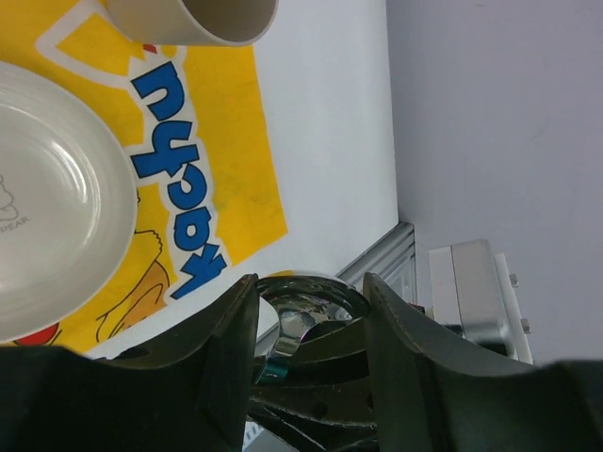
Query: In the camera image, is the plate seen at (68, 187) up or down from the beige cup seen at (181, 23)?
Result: down
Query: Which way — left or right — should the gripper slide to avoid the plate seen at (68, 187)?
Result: right
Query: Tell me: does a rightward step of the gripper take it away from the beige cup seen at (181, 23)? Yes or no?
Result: Yes.
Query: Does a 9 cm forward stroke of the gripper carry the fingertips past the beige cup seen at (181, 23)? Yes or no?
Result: No.
